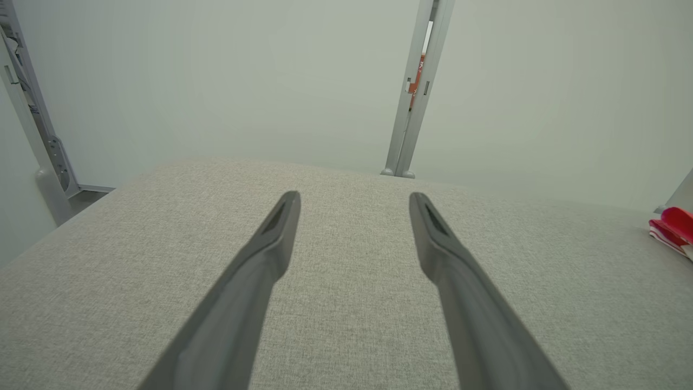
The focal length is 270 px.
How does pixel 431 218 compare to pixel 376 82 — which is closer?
pixel 431 218

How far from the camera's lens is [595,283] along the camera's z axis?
0.280m

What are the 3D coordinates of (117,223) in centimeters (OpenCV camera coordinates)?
(-26.1, 4.4, 28.7)

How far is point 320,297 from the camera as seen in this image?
0.753ft

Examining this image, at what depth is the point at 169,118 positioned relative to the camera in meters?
0.726

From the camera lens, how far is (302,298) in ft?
0.741

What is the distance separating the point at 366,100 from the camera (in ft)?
2.313

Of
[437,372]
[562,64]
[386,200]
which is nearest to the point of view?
[437,372]

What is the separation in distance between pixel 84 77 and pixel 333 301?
3.010 ft

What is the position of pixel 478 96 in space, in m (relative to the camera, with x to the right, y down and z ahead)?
(0.348, -0.237, 0.699)

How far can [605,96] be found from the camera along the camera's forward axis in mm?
693

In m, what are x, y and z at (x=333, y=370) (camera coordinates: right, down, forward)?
(-0.011, 0.131, 0.183)

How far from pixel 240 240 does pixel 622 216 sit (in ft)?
2.090

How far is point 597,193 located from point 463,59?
2.161 feet

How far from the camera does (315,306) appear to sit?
0.221m

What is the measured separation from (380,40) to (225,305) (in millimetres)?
697

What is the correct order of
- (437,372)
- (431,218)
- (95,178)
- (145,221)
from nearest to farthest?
1. (431,218)
2. (437,372)
3. (145,221)
4. (95,178)

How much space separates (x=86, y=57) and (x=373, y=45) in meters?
0.748

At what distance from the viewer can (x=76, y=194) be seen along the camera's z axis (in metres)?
0.818

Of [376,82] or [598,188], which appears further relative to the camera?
[598,188]

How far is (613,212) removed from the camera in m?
0.468

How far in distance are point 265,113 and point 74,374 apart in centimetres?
65.1

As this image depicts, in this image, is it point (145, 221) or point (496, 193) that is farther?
point (496, 193)
